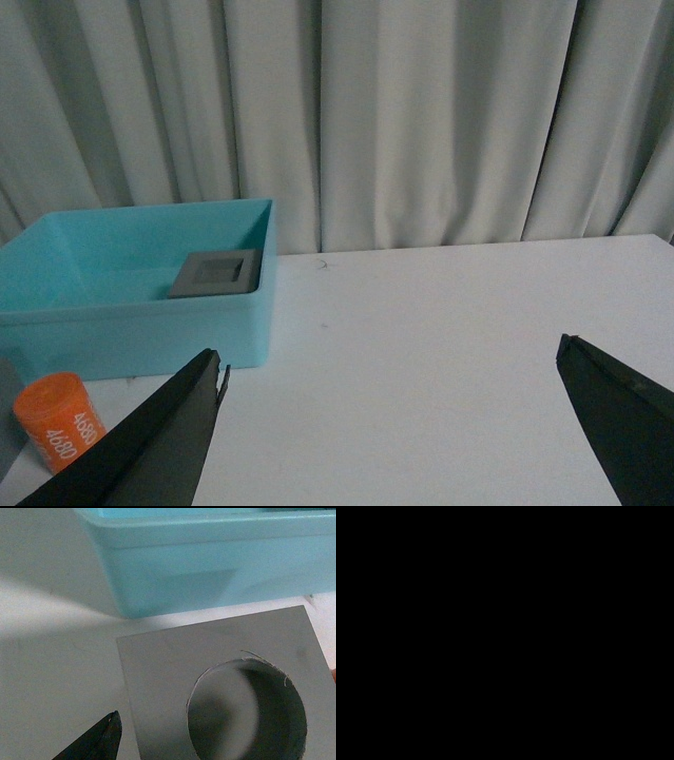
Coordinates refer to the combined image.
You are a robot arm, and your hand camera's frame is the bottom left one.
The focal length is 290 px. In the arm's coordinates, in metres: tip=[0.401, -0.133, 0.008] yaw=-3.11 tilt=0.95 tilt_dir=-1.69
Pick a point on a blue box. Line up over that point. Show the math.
Blue box: at (192, 558)
Spot straight below the gripper: (215, 725)
Gap right in the image ≈ -0.015 m
Gap up in the image ≈ 0.076 m
Image right, in the arm's axes = (cos(yaw), sin(yaw)) = (cos(-3.11), sin(-3.11)) = (-1.000, -0.032)
Image up, in the arm's axes = (-sin(yaw), cos(yaw)) = (0.032, -1.000)
Move = gap right × image right + gap up × image up = -0.015 × (-1.000, -0.032) + 0.076 × (0.032, -1.000) = (0.017, -0.076) m
Goal = tip + move = (0.401, -0.133) + (0.017, -0.076) = (0.418, -0.209) m
Distance to move = √(0.017² + (-0.076)²) = 0.078 m
Lined up before moving (within 0.02 m)? 0.078 ≥ 0.02, so no
